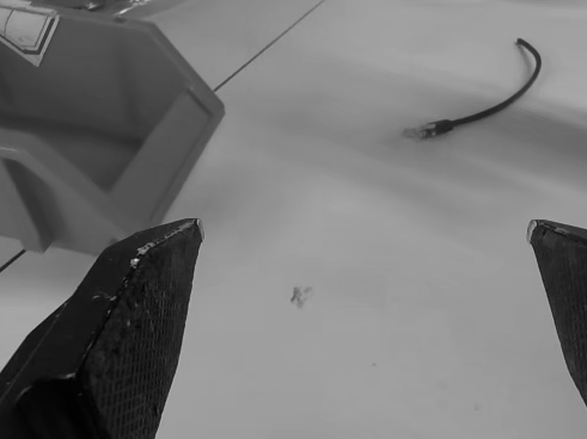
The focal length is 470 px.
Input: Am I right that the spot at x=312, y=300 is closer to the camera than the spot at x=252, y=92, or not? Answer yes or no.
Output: Yes
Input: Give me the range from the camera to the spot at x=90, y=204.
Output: Approximately 19.7 cm
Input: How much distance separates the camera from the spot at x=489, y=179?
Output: Approximately 30.7 cm
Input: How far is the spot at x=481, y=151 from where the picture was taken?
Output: Approximately 32.7 cm
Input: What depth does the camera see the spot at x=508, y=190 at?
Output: Approximately 29.9 cm
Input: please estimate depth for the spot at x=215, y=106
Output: Approximately 28.2 cm
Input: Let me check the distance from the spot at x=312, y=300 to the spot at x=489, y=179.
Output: Approximately 15.6 cm
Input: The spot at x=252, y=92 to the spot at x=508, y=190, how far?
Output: Approximately 20.1 cm
